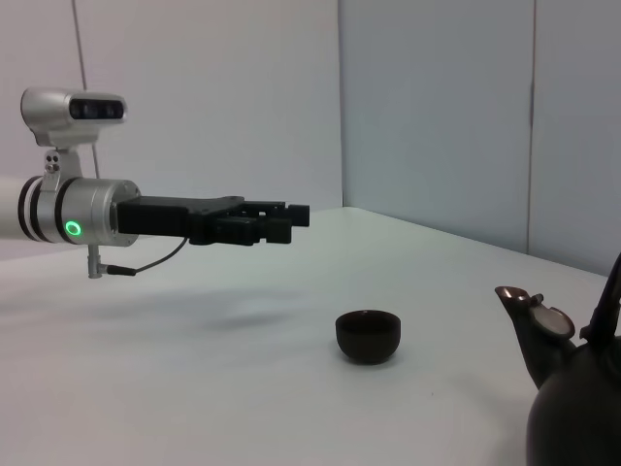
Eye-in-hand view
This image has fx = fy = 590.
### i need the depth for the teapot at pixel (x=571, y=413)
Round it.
26 centimetres

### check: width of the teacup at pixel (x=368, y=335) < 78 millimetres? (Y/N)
Y

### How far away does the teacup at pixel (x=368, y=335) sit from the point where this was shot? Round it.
44 centimetres

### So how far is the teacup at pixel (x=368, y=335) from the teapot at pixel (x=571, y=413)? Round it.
19 centimetres

